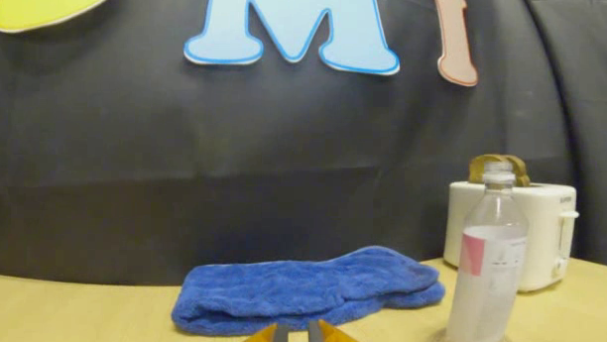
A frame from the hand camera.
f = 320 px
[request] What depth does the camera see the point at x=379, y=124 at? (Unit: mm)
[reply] ~540 millimetres
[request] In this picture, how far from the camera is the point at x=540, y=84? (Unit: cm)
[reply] ~65.0 centimetres
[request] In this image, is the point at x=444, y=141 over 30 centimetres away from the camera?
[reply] yes
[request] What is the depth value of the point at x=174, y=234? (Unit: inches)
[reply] ~17.5 inches
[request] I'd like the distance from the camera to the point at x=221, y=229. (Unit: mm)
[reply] ~466 millimetres
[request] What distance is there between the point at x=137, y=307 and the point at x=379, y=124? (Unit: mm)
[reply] ~505 millimetres
